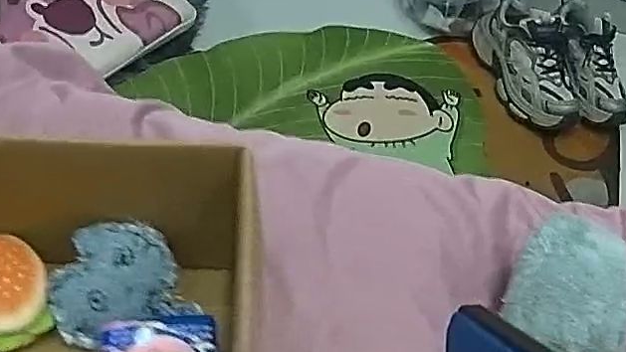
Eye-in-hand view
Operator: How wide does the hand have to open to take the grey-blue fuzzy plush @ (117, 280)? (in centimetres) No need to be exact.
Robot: 6 centimetres.
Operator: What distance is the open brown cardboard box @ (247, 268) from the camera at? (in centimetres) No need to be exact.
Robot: 28 centimetres.
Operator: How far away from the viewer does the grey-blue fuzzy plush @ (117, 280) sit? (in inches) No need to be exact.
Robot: 14 inches.
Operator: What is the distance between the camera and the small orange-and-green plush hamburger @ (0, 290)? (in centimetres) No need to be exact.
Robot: 34 centimetres.
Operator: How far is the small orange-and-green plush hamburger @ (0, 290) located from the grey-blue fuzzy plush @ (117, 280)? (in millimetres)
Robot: 57 millimetres.
